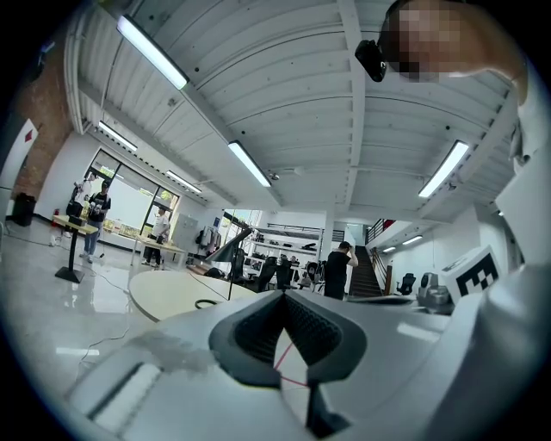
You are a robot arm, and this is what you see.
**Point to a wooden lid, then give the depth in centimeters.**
I don't see a wooden lid.

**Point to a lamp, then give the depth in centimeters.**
column 230, row 249, 65 cm

